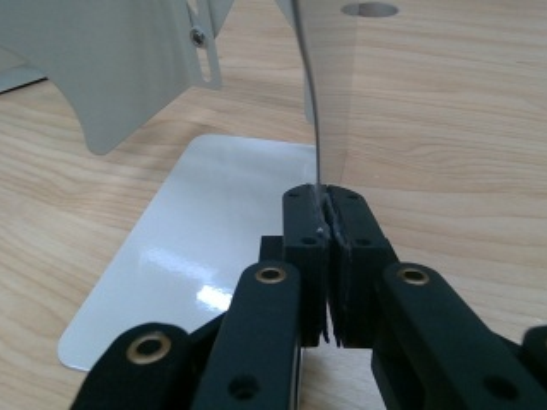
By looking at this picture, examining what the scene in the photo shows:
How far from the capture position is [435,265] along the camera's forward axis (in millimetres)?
146

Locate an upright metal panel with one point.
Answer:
(315, 94)

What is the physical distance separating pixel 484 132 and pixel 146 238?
7.59 inches

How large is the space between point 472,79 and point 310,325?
249 millimetres

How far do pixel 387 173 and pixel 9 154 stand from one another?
21.3 centimetres

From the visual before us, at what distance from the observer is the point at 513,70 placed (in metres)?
0.26

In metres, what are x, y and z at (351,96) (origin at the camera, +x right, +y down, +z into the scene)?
(0.052, -0.073, 0.246)

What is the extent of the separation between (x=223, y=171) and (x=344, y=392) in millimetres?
122

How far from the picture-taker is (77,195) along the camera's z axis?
19.0 cm

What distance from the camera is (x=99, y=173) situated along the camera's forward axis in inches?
7.94

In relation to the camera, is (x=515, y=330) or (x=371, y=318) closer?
(x=371, y=318)

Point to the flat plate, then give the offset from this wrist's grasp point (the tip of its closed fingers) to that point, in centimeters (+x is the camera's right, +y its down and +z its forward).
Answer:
[202,222], offset (-4.6, 0.2, 5.9)

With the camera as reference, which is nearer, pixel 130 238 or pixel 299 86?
pixel 130 238

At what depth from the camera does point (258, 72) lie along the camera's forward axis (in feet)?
0.91

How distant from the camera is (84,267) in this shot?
15.7 centimetres

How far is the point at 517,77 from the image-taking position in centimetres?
25.5

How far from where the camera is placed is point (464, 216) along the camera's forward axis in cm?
16.4

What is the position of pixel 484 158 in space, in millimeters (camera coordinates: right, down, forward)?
(113, -25, 193)

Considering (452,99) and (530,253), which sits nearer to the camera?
(530,253)
